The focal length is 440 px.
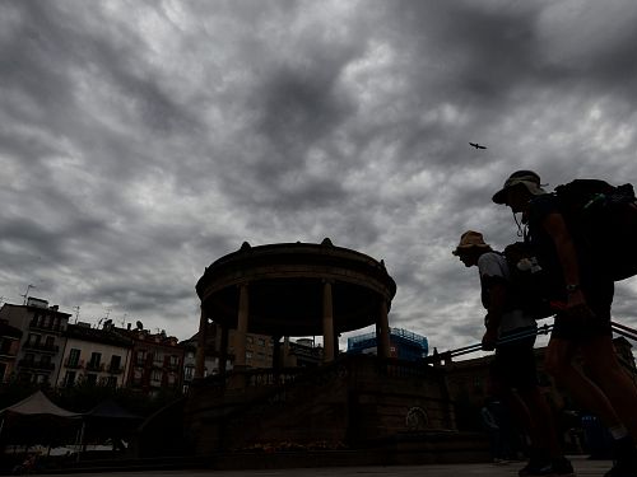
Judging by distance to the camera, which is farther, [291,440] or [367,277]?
[367,277]

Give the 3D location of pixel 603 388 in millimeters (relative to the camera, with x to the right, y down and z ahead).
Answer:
(1826, 966, 2856)

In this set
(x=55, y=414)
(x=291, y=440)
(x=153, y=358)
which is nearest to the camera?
(x=291, y=440)

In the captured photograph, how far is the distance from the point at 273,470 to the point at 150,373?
58348mm

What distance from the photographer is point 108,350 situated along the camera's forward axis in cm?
5888

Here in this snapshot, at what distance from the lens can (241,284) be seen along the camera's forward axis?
19.2 meters

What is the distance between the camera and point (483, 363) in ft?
186

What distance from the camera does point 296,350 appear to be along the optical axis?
71.3 metres

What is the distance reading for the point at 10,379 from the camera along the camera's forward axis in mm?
44289

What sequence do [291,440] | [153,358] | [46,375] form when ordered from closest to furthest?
[291,440] < [46,375] < [153,358]

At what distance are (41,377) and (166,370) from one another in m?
15.9

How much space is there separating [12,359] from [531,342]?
60.9m

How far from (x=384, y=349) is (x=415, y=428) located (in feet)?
18.1

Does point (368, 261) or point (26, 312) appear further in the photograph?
point (26, 312)

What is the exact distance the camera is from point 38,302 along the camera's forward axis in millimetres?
57201

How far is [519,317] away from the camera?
4466 mm

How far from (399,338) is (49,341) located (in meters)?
48.7

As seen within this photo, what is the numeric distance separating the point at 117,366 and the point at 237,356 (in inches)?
1943

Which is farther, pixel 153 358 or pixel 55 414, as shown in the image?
pixel 153 358

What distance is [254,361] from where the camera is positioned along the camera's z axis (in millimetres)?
72399

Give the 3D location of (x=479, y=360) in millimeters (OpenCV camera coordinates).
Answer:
(20990, 15966, 57685)

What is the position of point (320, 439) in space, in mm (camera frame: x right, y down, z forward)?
(58, 6134, 13414)

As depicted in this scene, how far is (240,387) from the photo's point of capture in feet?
56.0
